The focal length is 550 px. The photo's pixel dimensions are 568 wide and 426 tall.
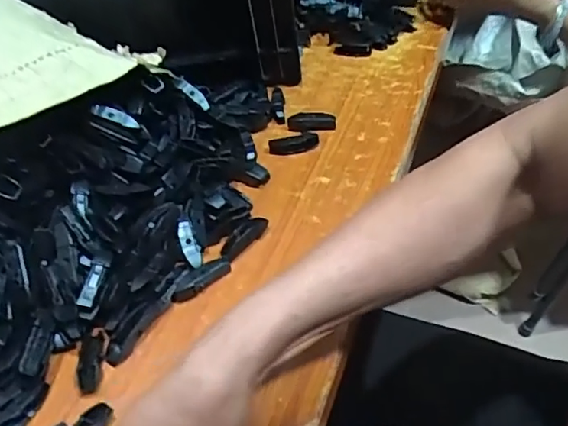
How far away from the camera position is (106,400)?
1.364 ft

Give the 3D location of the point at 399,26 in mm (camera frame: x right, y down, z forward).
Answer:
(149, -240, 704)

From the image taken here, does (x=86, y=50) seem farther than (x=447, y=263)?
Yes

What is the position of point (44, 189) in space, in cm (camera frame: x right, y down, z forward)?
(-21.4, -2.1, 49.8)

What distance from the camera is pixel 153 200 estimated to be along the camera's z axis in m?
0.494

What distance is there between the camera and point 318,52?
2.307 feet

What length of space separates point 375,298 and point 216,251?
202 mm

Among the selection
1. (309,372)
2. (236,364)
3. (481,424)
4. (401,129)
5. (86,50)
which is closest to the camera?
(236,364)

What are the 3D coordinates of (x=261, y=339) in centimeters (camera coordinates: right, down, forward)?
(-1.3, 7.4, 32.1)

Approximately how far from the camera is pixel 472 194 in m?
0.329

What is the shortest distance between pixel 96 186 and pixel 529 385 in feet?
1.417

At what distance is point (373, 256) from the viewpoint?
0.328 metres

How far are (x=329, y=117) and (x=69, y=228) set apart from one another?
0.283 meters

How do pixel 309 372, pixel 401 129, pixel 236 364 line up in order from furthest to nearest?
pixel 401 129 > pixel 309 372 > pixel 236 364

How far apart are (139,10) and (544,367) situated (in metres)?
0.547

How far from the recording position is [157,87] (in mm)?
541

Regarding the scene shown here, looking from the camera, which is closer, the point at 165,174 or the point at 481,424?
the point at 481,424

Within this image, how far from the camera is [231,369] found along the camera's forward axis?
31.9cm

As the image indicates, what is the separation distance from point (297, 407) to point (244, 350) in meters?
0.105

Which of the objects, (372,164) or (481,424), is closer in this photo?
(481,424)

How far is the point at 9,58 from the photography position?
0.484m

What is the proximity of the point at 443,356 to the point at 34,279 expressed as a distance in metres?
0.373

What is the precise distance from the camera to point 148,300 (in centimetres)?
45.7
